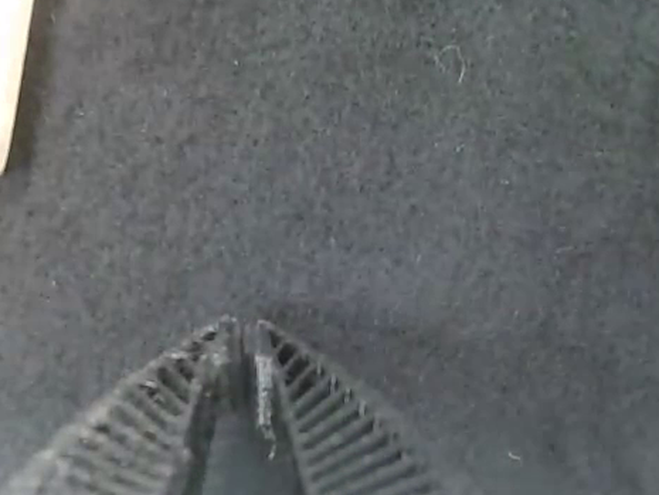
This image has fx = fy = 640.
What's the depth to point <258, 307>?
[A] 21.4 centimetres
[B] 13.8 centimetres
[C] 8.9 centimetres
B
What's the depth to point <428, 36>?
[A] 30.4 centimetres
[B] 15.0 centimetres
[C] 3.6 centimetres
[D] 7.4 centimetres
B
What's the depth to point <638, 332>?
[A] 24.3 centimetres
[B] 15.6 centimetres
B
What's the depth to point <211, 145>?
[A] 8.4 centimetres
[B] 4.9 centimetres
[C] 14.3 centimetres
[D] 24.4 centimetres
C
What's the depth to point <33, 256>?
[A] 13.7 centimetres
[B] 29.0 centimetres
A
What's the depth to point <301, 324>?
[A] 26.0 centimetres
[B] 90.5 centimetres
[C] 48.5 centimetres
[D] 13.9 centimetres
D
